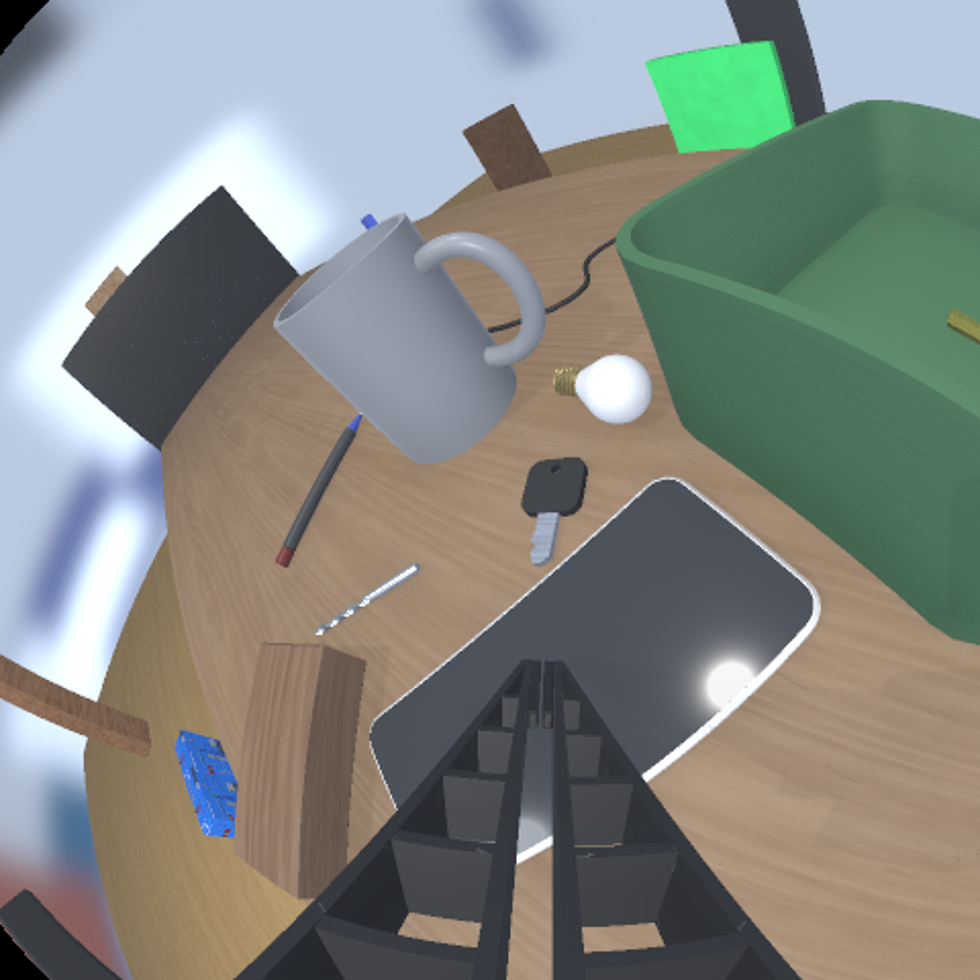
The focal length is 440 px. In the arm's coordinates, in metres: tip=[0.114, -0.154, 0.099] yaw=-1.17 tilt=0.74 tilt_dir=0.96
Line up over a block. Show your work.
Block: at (299, 766)
Going straight down, the gripper lands at: (560, 674)
Error right in the image: about -0.090 m
Error up in the image: about -0.040 m
Image right, in the arm's axes = (cos(yaw), sin(yaw)) = (cos(-1.17), sin(-1.17)) = (0.390, -0.921)
Image up, in the arm's axes = (-sin(yaw), cos(yaw)) = (0.921, 0.390)
Move = error right * image right + error up * image up = -0.090 * (0.390, -0.921) + (-0.040) * (0.921, 0.390) = (-0.072, 0.067) m
Goal = tip + move = (0.114, -0.154) + (-0.072, 0.067) = (0.042, -0.087) m
Length of the move = sqrt((-0.072)^2 + 0.067^2) = 0.098 m
Lined up to begin with (within 0.02 m)? 0.098 >= 0.02, so no
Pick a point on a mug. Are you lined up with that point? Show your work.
Mug: at (413, 335)
Going straight down, the gripper lands at: (560, 674)
Error right in the image: about -0.041 m
Error up in the image: about 0.112 m
Image right, in the arm's axes = (cos(yaw), sin(yaw)) = (cos(-1.17), sin(-1.17)) = (0.390, -0.921)
Image up, in the arm's axes = (-sin(yaw), cos(yaw)) = (0.921, 0.390)
Move = error right * image right + error up * image up = -0.041 * (0.390, -0.921) + 0.112 * (0.921, 0.390) = (0.087, 0.081) m
Goal = tip + move = (0.114, -0.154) + (0.087, 0.081) = (0.201, -0.073) m
Length of the move = sqrt(0.087^2 + 0.081^2) = 0.119 m
Lined up (within 0.02 m)? 0.119 >= 0.02, so no
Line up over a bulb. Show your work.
Bulb: at (609, 388)
Going straight down, the gripper lands at: (560, 674)
Error right in the image: about 0.023 m
Error up in the image: about 0.090 m
Image right, in the arm's axes = (cos(yaw), sin(yaw)) = (cos(-1.17), sin(-1.17)) = (0.390, -0.921)
Image up, in the arm's axes = (-sin(yaw), cos(yaw)) = (0.921, 0.390)
Move = error right * image right + error up * image up = 0.023 * (0.390, -0.921) + 0.090 * (0.921, 0.390) = (0.092, 0.014) m
Goal = tip + move = (0.114, -0.154) + (0.092, 0.014) = (0.206, -0.140) m
Length of the move = sqrt(0.092^2 + 0.014^2) = 0.093 m
Lined up to begin with (within 0.02 m)? 0.093 >= 0.02, so no
